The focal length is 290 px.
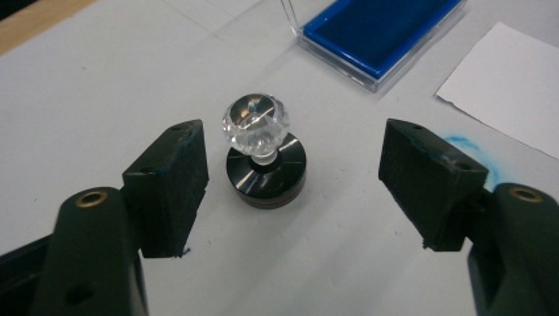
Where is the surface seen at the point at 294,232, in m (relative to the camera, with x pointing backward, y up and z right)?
(-0.187, -0.048, 0.010)

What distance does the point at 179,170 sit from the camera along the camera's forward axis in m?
0.08

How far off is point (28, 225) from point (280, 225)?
7.01 inches

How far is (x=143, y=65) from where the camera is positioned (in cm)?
26.5

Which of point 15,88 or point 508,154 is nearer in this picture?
point 508,154

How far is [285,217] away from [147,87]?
17.0 cm

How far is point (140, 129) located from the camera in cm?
23.2

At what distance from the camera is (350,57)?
0.758 feet

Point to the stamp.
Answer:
(265,158)

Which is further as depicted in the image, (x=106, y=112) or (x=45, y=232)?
(x=106, y=112)

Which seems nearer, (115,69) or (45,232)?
(45,232)

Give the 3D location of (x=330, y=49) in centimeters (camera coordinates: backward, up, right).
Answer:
(-23.8, 9.1, 4.2)

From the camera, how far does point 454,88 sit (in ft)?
0.74

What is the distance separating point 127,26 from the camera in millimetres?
293

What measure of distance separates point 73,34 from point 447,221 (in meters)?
0.37

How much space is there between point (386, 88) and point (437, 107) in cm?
4.0

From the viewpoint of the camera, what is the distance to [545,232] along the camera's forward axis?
60mm

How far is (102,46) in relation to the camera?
0.28 m
